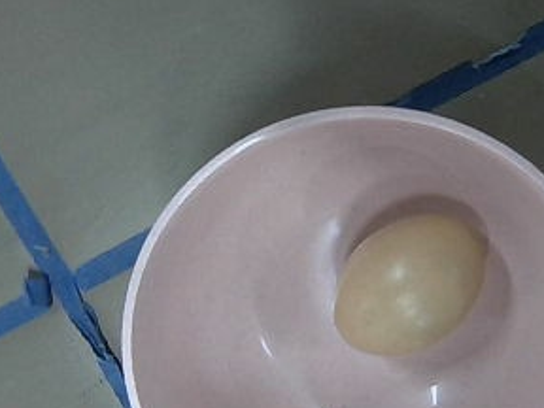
the egg - width = 4.7 cm
distance from camera to the egg = 28.9 cm
